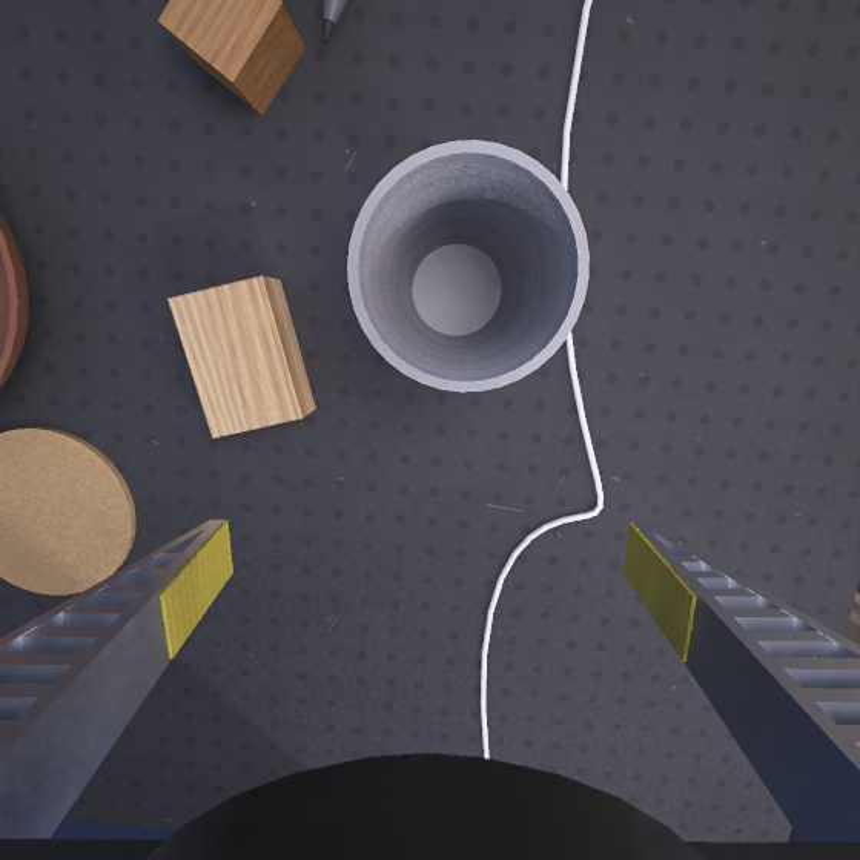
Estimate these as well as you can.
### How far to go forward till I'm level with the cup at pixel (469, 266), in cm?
11.5cm

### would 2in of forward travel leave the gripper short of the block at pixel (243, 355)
Yes

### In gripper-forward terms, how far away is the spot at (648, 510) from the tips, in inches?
4.4in

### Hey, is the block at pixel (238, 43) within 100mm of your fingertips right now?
No

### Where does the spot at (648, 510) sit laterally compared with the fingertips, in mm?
110mm right

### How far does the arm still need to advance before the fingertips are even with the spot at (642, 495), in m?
0.112m

